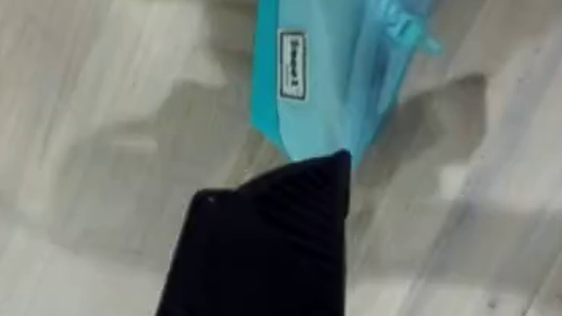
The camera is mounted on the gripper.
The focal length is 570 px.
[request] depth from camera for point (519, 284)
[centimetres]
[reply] Point (519, 284) sits about 37.7 cm away.
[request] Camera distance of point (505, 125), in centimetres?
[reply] About 34.2 cm from the camera.
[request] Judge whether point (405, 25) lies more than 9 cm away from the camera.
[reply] Yes
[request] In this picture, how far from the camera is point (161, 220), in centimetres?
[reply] 32.9 cm.
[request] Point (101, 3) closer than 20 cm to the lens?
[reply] No
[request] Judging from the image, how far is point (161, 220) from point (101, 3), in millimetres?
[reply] It comes to 119 mm.
